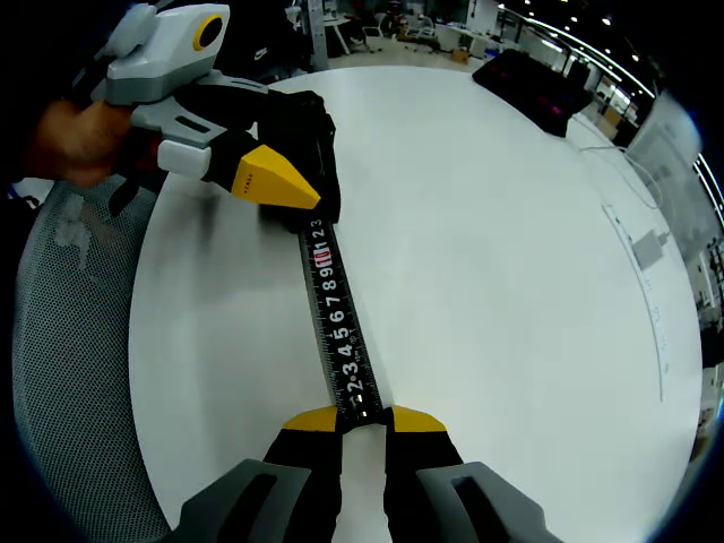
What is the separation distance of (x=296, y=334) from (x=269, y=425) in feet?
0.205

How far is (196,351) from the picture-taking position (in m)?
0.139

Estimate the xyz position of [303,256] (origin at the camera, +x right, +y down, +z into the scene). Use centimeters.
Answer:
(-4.0, -2.1, 15.2)

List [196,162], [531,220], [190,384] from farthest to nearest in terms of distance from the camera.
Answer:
[531,220] > [190,384] > [196,162]

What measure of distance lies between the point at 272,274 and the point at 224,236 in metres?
0.066

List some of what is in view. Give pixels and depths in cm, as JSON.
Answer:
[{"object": "tape measure case", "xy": [296, 127], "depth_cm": 12.6}, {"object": "shared blade", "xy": [341, 328], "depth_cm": 11.8}, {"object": "table", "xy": [509, 226], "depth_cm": 16.3}]

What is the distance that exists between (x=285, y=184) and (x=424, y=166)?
0.438 ft

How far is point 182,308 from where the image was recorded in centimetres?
15.2

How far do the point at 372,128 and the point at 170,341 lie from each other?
0.943ft

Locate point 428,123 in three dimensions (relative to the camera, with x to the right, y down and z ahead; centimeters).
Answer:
(7.5, -19.3, 22.8)

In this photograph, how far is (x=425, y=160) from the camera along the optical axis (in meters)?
0.197

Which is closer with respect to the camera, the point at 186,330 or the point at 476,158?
the point at 186,330

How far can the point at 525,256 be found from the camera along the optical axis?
0.503 ft

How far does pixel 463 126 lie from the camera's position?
0.227 meters

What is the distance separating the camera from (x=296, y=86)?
30.8cm

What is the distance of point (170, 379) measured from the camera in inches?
5.14

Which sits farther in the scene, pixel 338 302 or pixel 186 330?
pixel 186 330

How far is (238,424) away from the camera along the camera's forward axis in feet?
0.398
